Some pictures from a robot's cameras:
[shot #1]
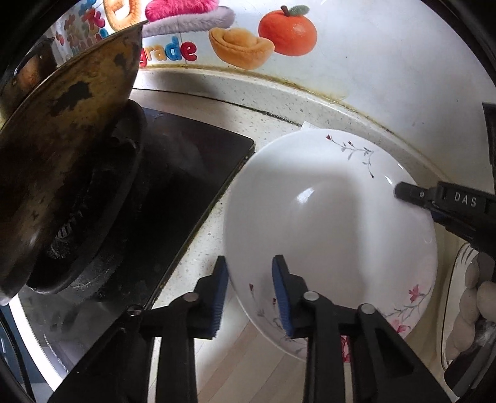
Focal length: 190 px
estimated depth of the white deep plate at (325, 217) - 7in
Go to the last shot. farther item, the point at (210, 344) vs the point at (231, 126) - the point at (231, 126)
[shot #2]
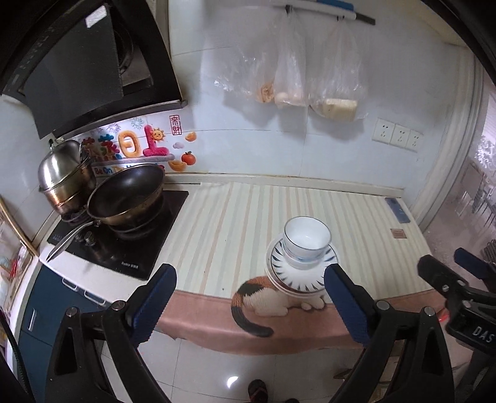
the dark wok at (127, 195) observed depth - 24in
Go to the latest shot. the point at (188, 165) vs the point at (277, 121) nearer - the point at (277, 121)
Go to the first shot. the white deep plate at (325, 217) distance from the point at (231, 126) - 6in
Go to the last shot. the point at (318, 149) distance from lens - 25in
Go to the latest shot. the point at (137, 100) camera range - 18in
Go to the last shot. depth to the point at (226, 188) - 30in
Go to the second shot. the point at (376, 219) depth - 24in
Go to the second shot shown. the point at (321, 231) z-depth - 17in
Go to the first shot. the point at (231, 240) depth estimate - 5in
